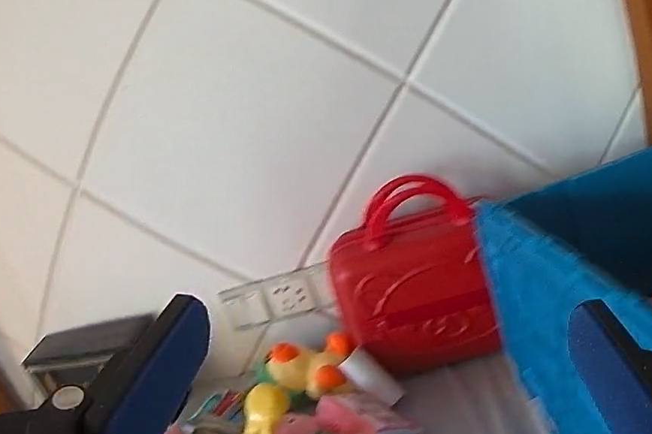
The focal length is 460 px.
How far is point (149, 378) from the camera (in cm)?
7.8
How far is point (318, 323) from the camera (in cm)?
78.8
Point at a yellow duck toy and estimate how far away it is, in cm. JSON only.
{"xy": [303, 361], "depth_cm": 66.3}
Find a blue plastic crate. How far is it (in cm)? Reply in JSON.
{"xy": [543, 263], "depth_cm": 36.0}
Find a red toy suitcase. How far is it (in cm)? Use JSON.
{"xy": [412, 287], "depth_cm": 63.3}
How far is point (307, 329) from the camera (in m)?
0.787
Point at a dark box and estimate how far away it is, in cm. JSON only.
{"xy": [85, 351], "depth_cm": 62.5}
